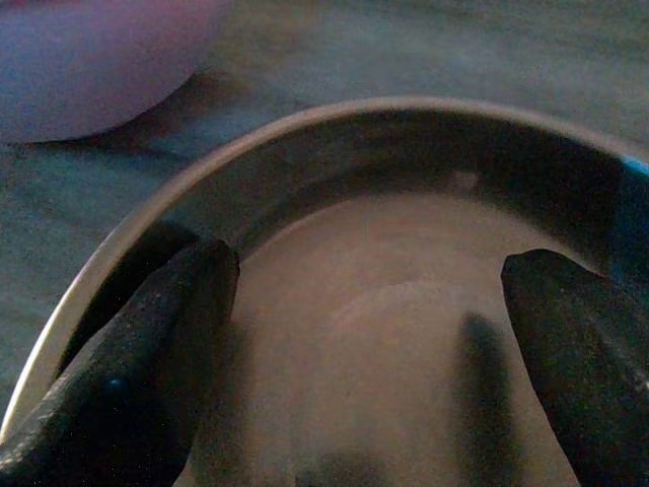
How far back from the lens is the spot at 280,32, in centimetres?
18 cm

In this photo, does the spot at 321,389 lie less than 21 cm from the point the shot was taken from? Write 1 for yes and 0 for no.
1

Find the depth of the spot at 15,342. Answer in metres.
0.10 m

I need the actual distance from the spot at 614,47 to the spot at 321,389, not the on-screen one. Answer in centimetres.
21 cm

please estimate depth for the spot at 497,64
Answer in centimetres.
18 cm

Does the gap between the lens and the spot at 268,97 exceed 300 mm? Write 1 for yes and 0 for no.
0

